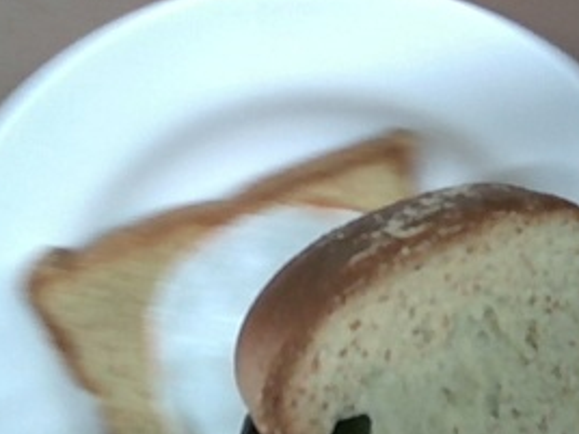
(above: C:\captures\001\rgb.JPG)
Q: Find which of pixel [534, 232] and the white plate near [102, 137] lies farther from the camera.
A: the white plate near [102, 137]
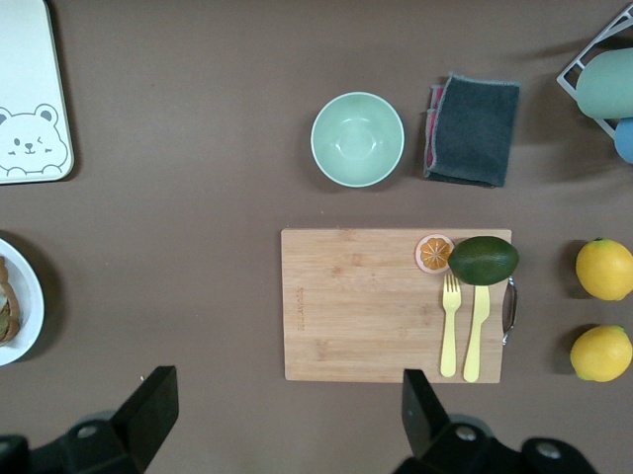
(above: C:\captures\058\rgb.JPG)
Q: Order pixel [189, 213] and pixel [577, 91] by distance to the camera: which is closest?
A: pixel [577, 91]
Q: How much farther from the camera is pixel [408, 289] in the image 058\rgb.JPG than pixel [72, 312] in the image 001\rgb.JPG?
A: 0.309 m
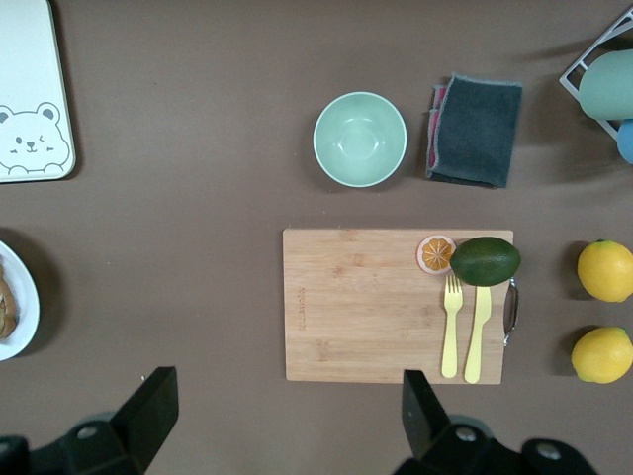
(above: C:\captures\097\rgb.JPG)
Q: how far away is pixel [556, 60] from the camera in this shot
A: 0.515 m
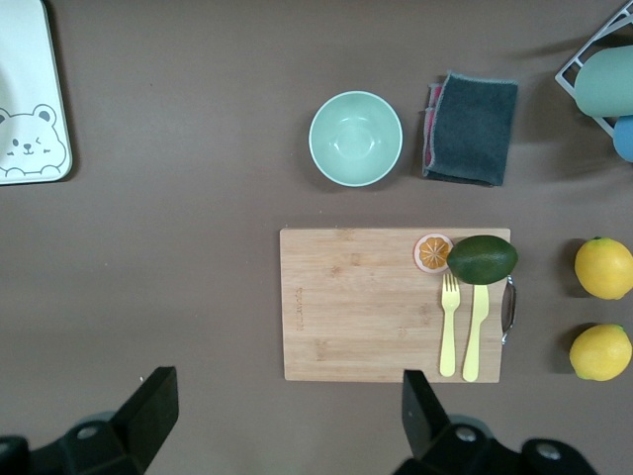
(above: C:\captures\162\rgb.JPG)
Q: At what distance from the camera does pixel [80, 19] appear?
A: 0.543 m
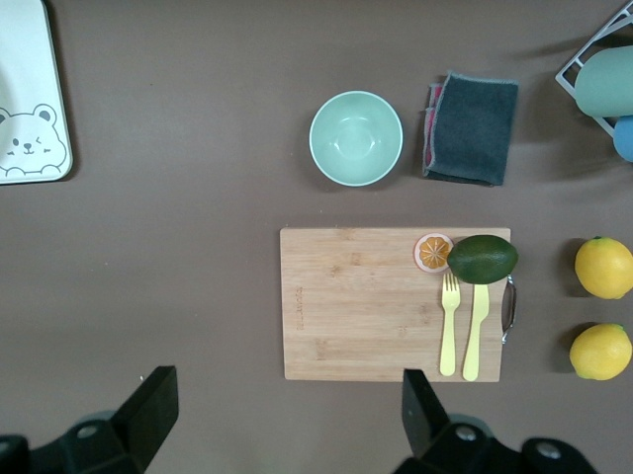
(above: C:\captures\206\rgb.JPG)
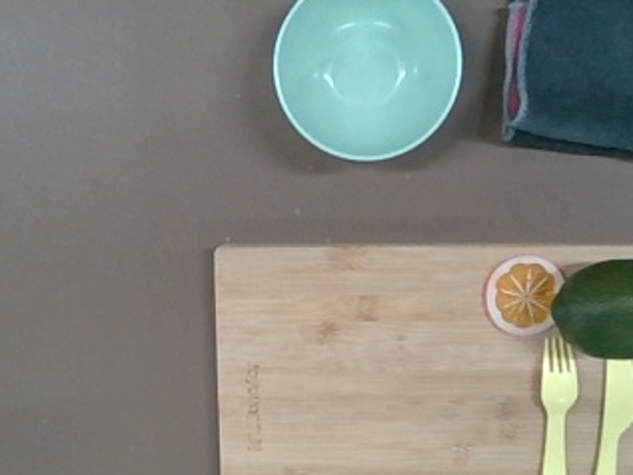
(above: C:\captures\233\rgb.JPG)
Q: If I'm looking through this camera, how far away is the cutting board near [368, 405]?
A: 0.569 m
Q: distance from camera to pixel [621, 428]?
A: 0.562 m
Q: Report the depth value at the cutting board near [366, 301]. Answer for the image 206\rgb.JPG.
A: 0.570 m
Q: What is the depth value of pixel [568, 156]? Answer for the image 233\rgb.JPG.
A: 0.557 m
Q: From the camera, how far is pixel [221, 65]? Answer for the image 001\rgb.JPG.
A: 0.228 m
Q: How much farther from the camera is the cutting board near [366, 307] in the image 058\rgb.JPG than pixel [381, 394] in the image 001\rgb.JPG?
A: 0.419 m
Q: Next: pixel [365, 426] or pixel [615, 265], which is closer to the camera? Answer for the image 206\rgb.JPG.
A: pixel [615, 265]
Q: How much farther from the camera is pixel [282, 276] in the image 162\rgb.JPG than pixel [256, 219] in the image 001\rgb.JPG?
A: 0.323 m
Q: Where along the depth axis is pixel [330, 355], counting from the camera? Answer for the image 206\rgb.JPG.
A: 0.588 m
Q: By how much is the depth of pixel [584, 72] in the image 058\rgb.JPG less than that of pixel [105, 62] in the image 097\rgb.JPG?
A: 0.091 m
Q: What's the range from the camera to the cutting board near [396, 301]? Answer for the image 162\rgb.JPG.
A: 0.567 m
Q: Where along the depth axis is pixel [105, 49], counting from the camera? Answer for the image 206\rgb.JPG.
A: 0.548 m
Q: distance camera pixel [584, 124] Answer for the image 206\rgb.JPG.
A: 0.525 m
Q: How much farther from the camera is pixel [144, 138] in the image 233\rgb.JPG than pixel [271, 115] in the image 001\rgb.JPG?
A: 0.324 m
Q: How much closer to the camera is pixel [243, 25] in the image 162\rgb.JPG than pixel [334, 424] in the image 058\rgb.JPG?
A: 0.088 m
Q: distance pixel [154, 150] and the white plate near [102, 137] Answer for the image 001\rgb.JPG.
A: 0.015 m
